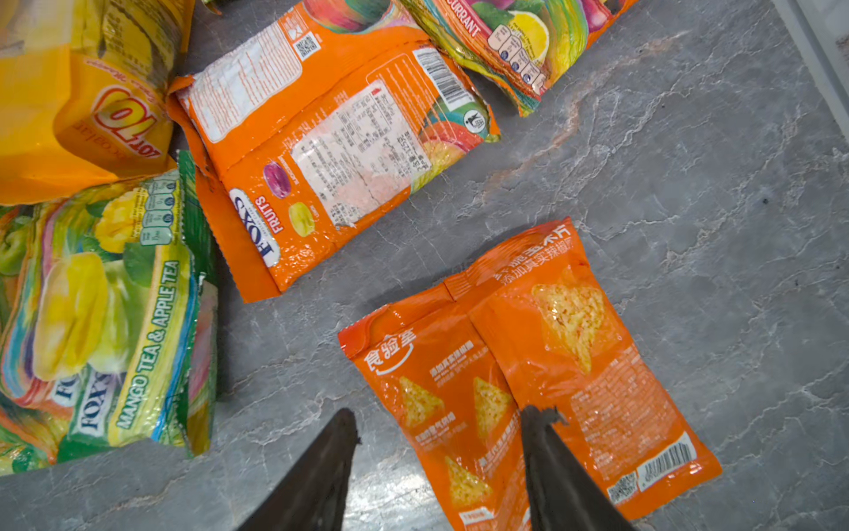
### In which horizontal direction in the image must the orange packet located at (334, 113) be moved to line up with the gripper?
right

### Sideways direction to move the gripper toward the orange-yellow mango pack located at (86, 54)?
left

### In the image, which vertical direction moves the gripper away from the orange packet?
down

